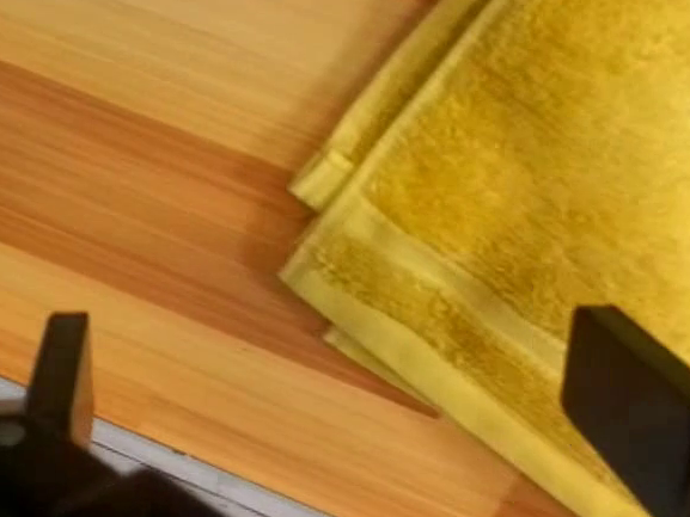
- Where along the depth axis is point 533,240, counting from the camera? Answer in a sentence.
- The camera sees point 533,240 at a depth of 265 mm.
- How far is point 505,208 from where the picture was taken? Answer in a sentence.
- The z-distance from the camera to point 505,208 is 263 mm.
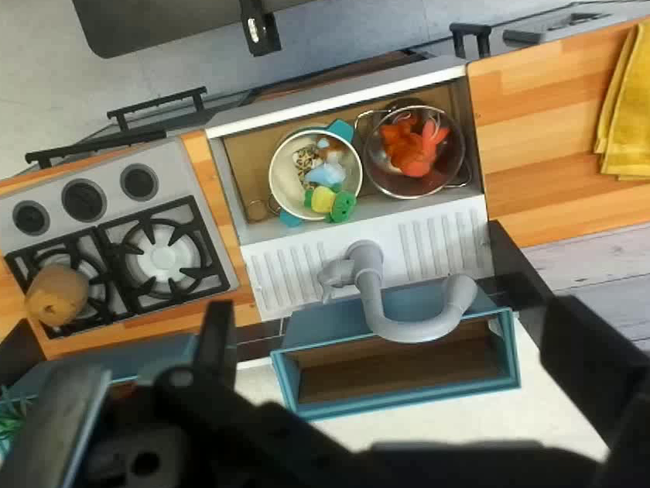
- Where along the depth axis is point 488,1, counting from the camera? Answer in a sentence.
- The camera sees point 488,1 at a depth of 1184 mm.
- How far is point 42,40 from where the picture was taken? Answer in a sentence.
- The z-distance from the camera to point 42,40 is 1222 mm.
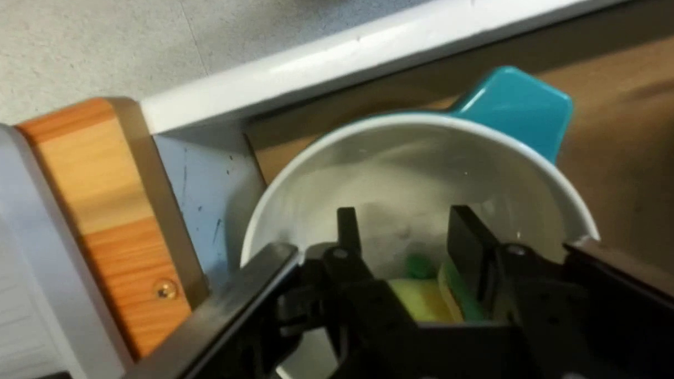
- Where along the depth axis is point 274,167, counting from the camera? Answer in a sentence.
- The camera sees point 274,167 at a depth of 203 mm.
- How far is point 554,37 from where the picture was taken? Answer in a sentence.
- The z-distance from the camera to point 554,37 is 170 mm.
